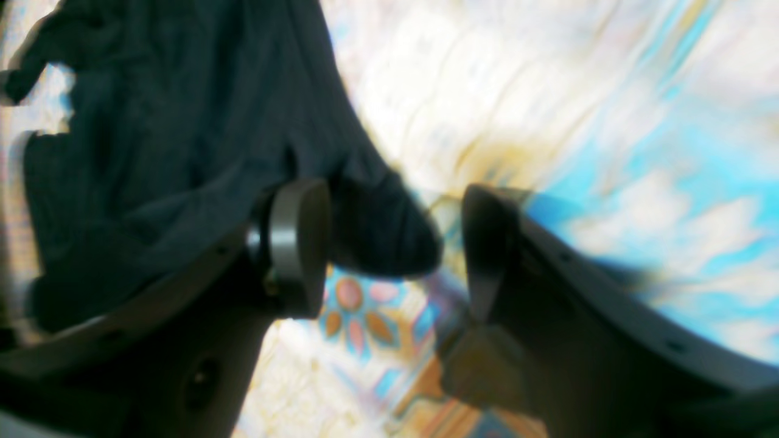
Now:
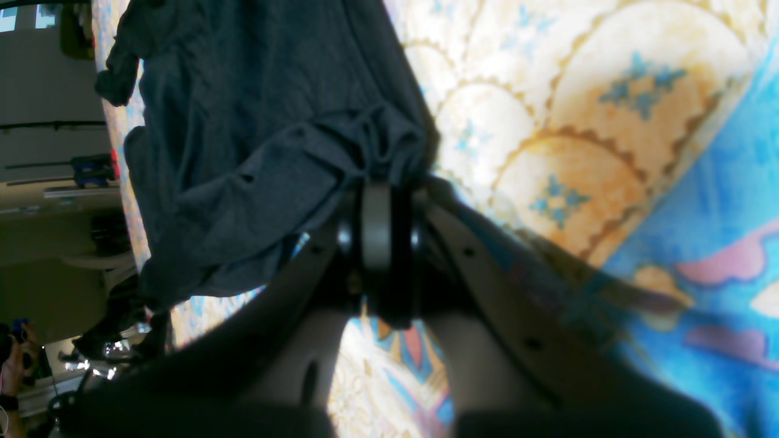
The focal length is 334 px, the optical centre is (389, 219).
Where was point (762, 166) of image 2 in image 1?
[561, 225]
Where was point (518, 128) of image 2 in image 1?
[443, 187]
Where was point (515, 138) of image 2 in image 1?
[441, 194]
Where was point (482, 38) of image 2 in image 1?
[424, 127]
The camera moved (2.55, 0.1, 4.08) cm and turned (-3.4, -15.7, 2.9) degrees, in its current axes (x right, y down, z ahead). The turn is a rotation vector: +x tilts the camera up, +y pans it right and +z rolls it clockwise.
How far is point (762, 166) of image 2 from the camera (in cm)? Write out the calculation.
Match in image 1: (561, 225)
Lens distortion: too large to triangulate
Depth by eye ≈ 6.0 cm
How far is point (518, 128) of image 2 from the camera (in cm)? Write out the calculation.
Match in image 1: (443, 187)
Lens distortion: small
Without the rotation = (443, 187) rotated by (3.4, 15.7, -2.9) degrees = (542, 158)
Disparity in y = 158 - 128 = 30 px
Pixels from centre = 158 - 219 = -61 px
Depth = (focal length * move down - pixels from centre * move ahead) / disparity = (334 * 0.1 - (-61) * 4.08) / 30 = (33.4 - (-248.88)) / 30 = 282.28 / 30 = 9.4 cm
